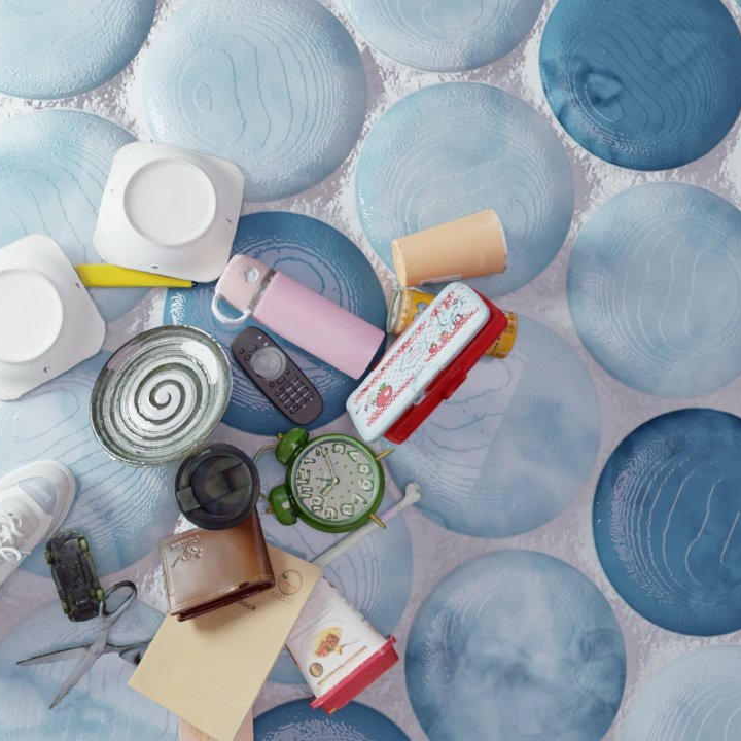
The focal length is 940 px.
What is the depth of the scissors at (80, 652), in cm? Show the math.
Edges: (17, 665), (134, 582)
Actual size across the view ~ 16.0 cm
Apparent size = sqrt((134 - 17)**2 + (665 - 582)**2) = 143 px
Depth = focal length * actual size / apparent size = 940 * 16.0 / 143 = 105.2 cm
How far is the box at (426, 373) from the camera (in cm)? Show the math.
Edges: (487, 299), (361, 438)
Actual size across the view ~ 21.0 cm
Apparent size = sqrt((487 - 361)**2 + (438 - 299)**2) = 188 px
Depth = focal length * actual size / apparent size = 940 * 21.0 / 188 = 105.0 cm
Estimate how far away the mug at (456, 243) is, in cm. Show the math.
Edges: (392, 259), (505, 239)
Actual size across the view ~ 13.7 cm
Apparent size = sqrt((505 - 392)**2 + (259 - 239)**2) = 115 px
Depth = focal length * actual size / apparent size = 940 * 13.7 / 115 = 112.0 cm
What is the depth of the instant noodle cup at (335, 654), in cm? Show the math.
Edges: (313, 588), (397, 661)
Actual size across the view ~ 12.4 cm
Apparent size = sqrt((397 - 313)**2 + (661 - 588)**2) = 111 px
Depth = focal length * actual size / apparent size = 940 * 12.4 / 111 = 105.0 cm
